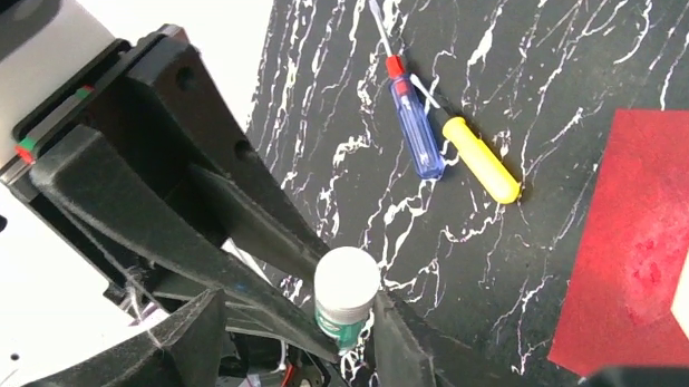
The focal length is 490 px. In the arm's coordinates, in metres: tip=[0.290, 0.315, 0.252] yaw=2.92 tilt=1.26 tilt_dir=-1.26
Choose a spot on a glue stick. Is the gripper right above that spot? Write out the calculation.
Glue stick: pixel (349, 271)
Where the gripper would land: (319, 299)
Error right in the image ≈ 0.009 m
Error up in the image ≈ 0.008 m
Image right, in the arm's axes = (cos(yaw), sin(yaw)) = (cos(2.92), sin(2.92)) = (-0.976, 0.220)
Image up, in the arm's axes = (-sin(yaw), cos(yaw)) = (-0.220, -0.976)
Move = error right × image right + error up × image up = 0.009 × (-0.976, 0.220) + 0.008 × (-0.220, -0.976) = (-0.011, -0.006) m
Goal = tip + move = (0.290, 0.315) + (-0.011, -0.006) = (0.279, 0.309) m
Length of the move = √((-0.011)² + (-0.006)²) = 0.013 m
Lined up (within 0.02 m)? 0.013 < 0.02, so yes
